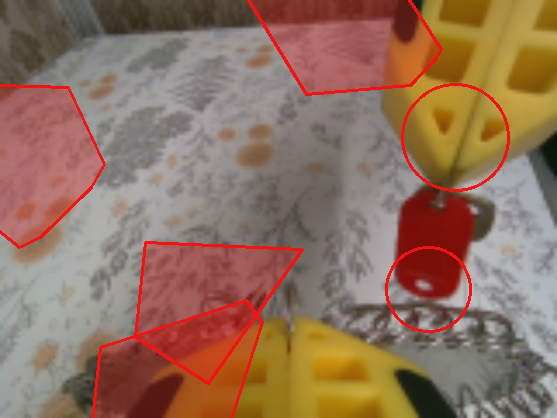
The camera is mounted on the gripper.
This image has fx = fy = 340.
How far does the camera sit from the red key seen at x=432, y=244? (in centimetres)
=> That's 10cm.
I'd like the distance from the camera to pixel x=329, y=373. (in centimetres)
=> Around 7cm.
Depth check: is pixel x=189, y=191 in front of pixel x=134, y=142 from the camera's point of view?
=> yes
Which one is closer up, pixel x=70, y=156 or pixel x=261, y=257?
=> The closer one is pixel x=261, y=257.
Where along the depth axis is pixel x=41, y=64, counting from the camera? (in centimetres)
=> It's 63cm away.
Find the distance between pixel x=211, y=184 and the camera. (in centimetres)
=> About 33cm.
